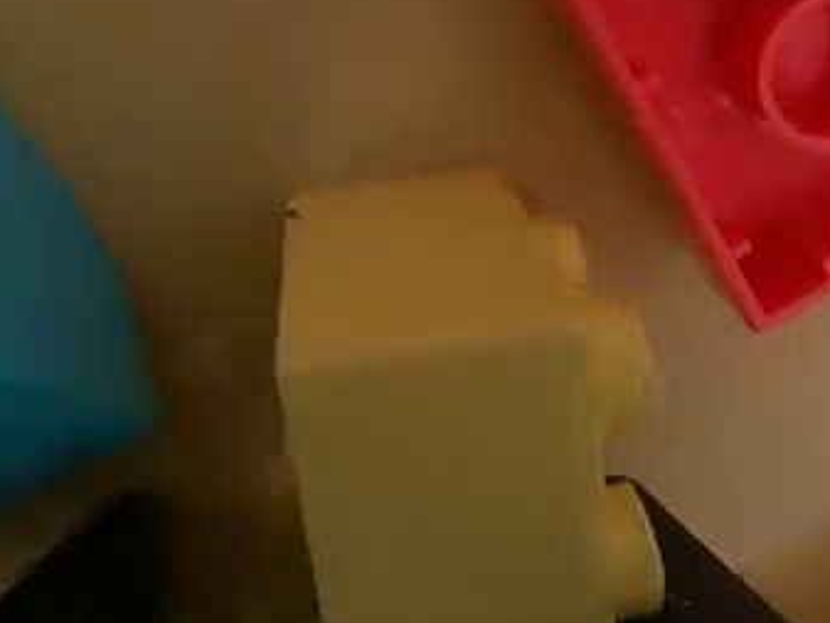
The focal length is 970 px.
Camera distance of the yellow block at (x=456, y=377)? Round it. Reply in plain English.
The distance from the camera to the yellow block at (x=456, y=377) is 6 cm.
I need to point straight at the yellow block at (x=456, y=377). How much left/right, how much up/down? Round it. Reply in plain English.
In its own frame, the gripper should go toward the yellow block at (x=456, y=377) by 0 cm to the right and 4 cm up.
